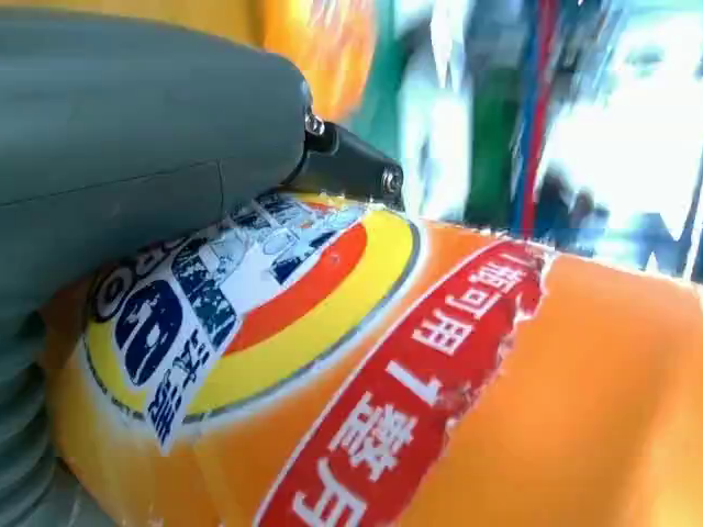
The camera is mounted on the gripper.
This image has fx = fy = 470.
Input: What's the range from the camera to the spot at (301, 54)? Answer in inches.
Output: 16.3 inches
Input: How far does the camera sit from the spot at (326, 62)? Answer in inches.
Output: 17.5 inches
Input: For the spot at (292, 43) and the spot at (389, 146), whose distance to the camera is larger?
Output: The spot at (389, 146)
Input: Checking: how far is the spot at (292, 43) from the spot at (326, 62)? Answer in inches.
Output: 1.6 inches
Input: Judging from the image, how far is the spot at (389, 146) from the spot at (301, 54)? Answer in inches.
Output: 15.3 inches
